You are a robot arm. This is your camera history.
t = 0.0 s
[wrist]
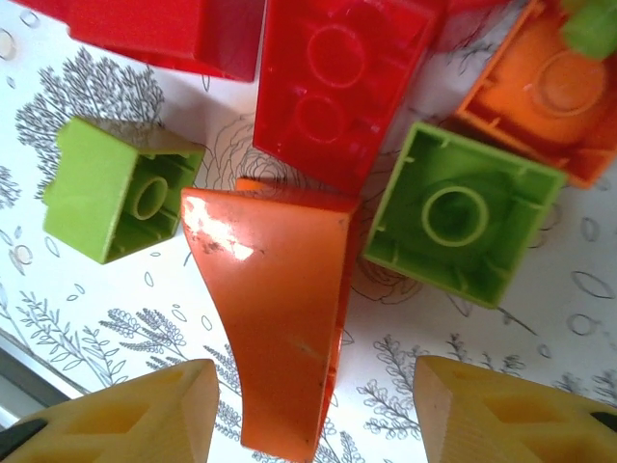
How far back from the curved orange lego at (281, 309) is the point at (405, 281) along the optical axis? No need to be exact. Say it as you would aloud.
Twenty-four millimetres
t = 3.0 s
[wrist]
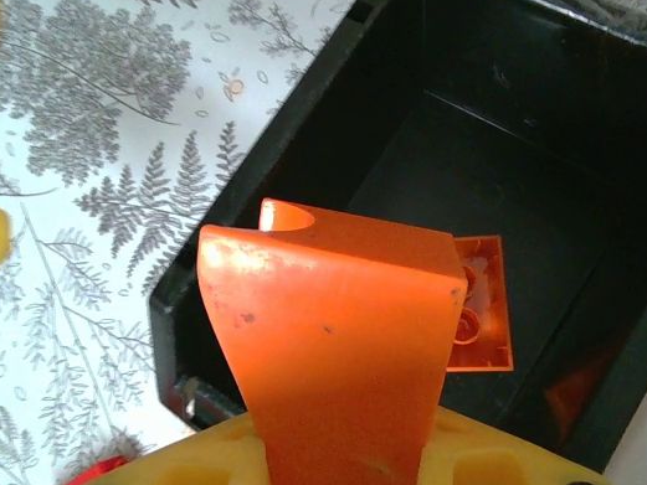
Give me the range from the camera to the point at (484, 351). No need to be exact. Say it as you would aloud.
One hundred sixty-seven millimetres
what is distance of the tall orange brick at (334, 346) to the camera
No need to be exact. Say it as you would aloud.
Seventy millimetres
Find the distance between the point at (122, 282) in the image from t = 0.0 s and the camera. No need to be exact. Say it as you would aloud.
One hundred thirty-one millimetres
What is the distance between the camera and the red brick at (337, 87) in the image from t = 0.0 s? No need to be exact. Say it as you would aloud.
Eighty-two millimetres
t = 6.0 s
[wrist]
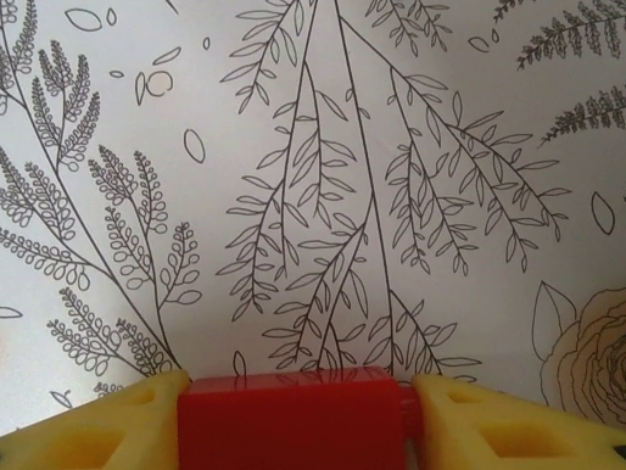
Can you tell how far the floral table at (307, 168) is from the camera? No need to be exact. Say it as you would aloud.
One hundred three millimetres
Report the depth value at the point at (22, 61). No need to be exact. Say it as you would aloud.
One hundred two millimetres
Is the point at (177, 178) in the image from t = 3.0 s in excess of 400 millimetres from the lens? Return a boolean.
False
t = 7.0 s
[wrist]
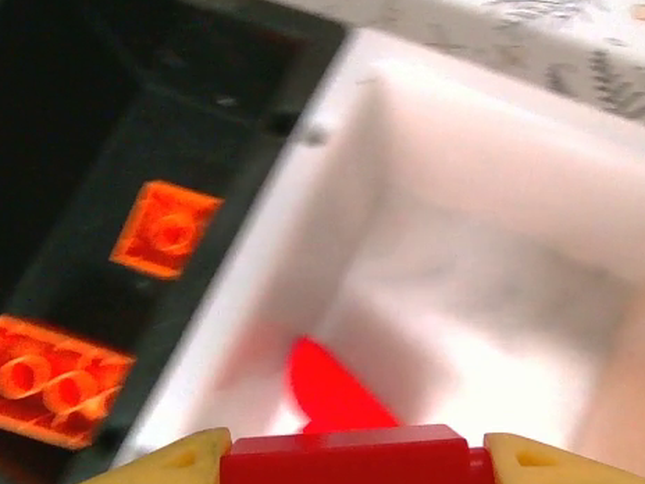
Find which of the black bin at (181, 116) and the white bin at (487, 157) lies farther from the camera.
The black bin
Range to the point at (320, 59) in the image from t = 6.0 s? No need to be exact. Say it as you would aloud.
One hundred six millimetres
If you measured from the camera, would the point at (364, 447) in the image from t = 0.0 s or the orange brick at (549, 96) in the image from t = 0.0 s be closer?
The orange brick at (549, 96) in the image from t = 0.0 s
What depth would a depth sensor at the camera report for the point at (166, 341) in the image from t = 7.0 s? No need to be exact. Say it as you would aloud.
One hundred thirty-two millimetres
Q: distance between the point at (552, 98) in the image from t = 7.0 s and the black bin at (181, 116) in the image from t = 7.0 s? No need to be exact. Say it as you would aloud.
One hundred sixty-two millimetres
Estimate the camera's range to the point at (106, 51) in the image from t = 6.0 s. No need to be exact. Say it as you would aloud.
One hundred three millimetres
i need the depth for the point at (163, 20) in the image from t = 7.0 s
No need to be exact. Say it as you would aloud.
One hundred eighty-two millimetres
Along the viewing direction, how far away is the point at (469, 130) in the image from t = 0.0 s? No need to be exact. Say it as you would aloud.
Eighty-six millimetres
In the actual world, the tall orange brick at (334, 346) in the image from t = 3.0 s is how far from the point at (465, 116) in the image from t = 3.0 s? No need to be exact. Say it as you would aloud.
One hundred sixty-nine millimetres
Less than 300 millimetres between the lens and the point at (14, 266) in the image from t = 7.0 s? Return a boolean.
True
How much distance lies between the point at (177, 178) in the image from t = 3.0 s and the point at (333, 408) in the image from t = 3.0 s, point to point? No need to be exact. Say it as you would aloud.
One hundred eighty-nine millimetres
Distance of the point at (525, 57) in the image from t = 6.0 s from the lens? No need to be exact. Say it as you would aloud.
One hundred eight millimetres
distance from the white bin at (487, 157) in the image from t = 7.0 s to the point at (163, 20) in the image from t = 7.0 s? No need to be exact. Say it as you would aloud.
One hundred fourteen millimetres
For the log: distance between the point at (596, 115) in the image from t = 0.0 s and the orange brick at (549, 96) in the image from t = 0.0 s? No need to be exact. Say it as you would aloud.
Eleven millimetres
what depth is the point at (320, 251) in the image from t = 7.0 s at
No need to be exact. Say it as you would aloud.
One hundred sixty millimetres
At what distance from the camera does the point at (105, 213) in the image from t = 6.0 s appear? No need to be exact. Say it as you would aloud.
Ninety-nine millimetres
